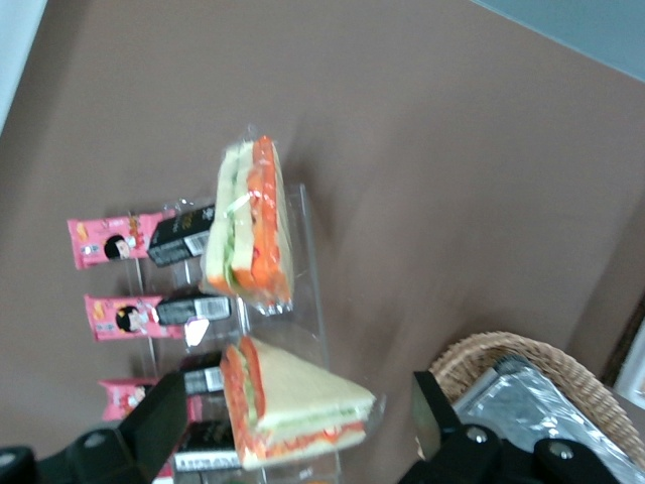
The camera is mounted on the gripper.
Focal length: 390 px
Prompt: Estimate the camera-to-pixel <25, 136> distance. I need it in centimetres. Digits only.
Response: 50.3

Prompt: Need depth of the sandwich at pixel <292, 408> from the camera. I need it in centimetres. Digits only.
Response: 28.1

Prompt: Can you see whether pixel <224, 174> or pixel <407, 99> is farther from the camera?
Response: pixel <407, 99>

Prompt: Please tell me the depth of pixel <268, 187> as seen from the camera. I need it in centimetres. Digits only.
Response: 30.5

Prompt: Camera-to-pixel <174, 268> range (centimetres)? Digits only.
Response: 51.1

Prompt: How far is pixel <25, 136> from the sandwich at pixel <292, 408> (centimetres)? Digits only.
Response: 50.3

